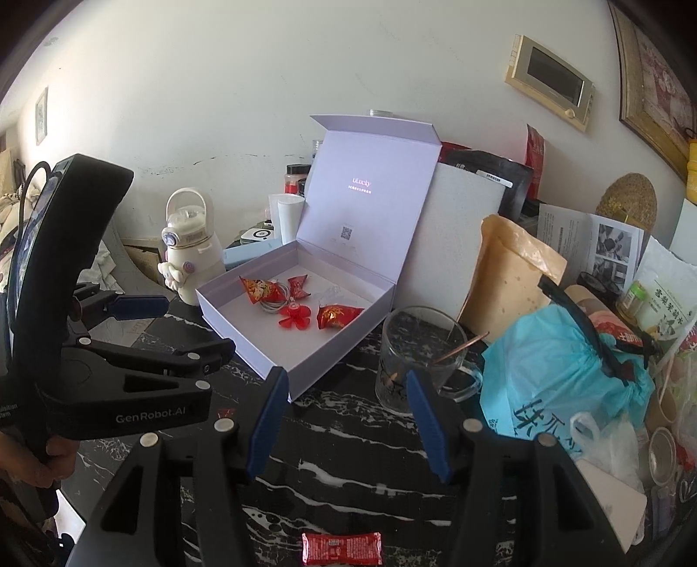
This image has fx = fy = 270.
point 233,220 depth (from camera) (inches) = 28.4
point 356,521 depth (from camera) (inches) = 7.7
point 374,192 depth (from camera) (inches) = 15.5
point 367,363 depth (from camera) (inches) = 14.1
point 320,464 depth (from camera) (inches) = 9.6
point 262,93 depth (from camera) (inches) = 19.2
